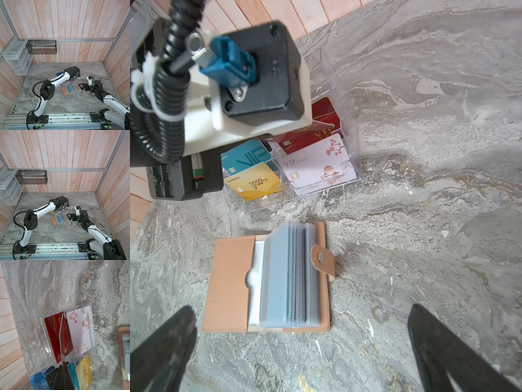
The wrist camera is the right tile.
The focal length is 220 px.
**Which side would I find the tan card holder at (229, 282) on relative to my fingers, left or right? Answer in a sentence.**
To center on the tan card holder at (229, 282), the arm must translate left.

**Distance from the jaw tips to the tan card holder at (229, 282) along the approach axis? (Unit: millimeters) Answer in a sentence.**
In the pointing direction, the distance still to close between the jaws and the tan card holder at (229, 282) is 138 mm.

